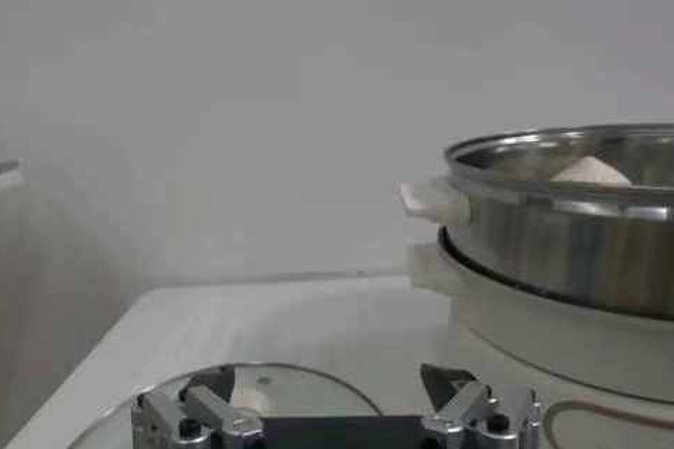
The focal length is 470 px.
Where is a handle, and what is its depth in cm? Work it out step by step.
Pixel: (434, 202)
Opposite edges: (401, 201), (468, 201)
Apparent size = 468 - 401 = 67 px
True size ~ 4.9 cm
Depth = focal length * true size / apparent size = 470 * 4.9 / 67 = 34.4 cm
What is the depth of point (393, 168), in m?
0.656
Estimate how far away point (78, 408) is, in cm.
46.2
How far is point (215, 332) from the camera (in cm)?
58.4
